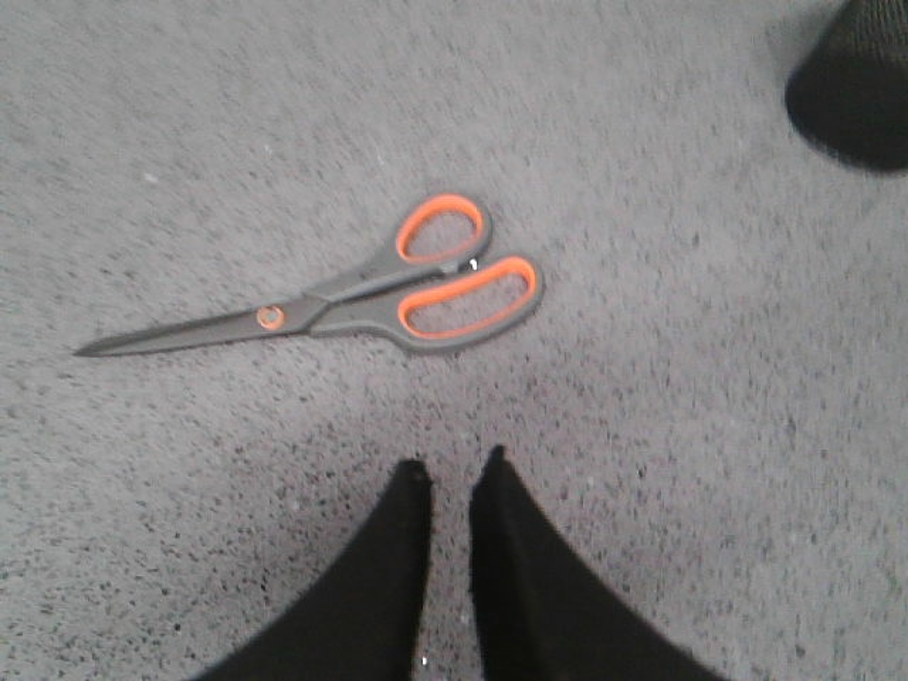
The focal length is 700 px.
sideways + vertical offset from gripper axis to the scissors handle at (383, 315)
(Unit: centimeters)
2.8 cm to the left, 3.5 cm down
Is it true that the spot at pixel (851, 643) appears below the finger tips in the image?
yes
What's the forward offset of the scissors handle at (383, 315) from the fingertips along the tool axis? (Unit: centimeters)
18.6 cm
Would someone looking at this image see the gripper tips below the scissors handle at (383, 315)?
yes
